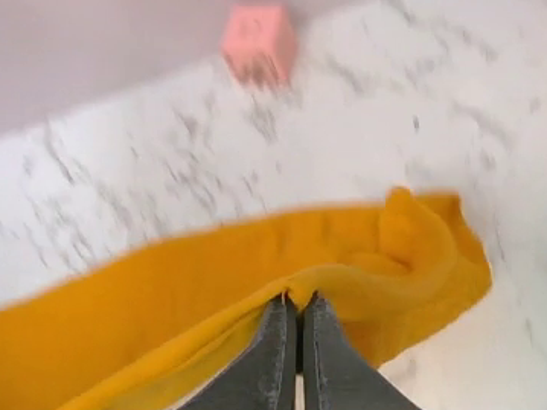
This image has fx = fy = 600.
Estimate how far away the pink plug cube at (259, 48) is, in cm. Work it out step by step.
Real span: about 7.9 cm
Edge pixels: (259, 5), (259, 84)
Span in pixels = 84 - 5 = 79 px
Depth = focal length * real span / span in pixels = 600 * 7.9 / 79 = 60.0 cm
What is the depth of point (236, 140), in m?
0.62
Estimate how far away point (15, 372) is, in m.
0.56
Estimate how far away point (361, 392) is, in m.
0.09
